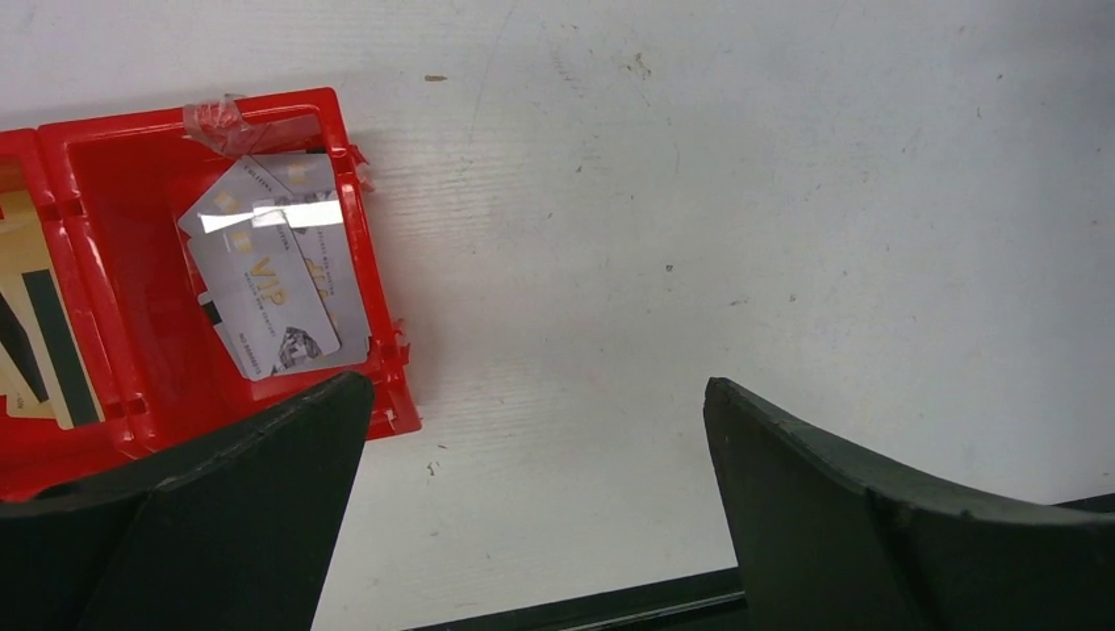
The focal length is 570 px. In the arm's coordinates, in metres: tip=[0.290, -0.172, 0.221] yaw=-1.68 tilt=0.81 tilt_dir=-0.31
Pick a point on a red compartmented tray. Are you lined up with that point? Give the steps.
Red compartmented tray: at (113, 171)
Spot straight below the gripper: (479, 316)
Offset right in the image ~ -0.171 m
Offset up in the image ~ 0.074 m
Image right, in the arm's axes = (cos(yaw), sin(yaw)) = (cos(-1.68), sin(-1.68)) = (-0.109, -0.994)
Image up, in the arm's axes = (-sin(yaw), cos(yaw)) = (0.994, -0.109)
Move = offset right * image right + offset up * image up = -0.171 * (-0.109, -0.994) + 0.074 * (0.994, -0.109) = (0.092, 0.162) m
Target = tip + move = (0.290, -0.172) + (0.092, 0.162) = (0.382, -0.010) m
Length of the move = sqrt(0.092**2 + 0.162**2) = 0.186 m
Lined up (within 0.02 m)? 0.186 >= 0.02, so no
